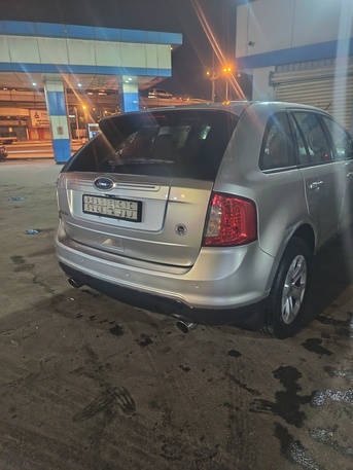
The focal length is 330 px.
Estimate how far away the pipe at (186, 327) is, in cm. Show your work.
Edge pixels: (176, 322), (196, 327)
Actual span ≈ 12.4 cm
Span in pixels = sqrt((196 - 176)^2 + (327 - 322)^2) = 21 px
Depth = focal length * actual span / span in pixels = 330 * 12.4 / 21 = 194.9 cm
